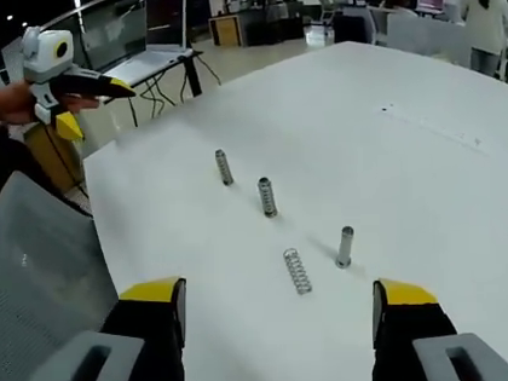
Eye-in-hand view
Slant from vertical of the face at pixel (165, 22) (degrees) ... 12
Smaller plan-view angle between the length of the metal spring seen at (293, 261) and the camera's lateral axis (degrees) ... 76
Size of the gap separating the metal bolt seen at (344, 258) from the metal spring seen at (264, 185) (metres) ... 0.101
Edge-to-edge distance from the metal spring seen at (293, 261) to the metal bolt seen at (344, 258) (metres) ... 0.034
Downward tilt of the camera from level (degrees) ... 42
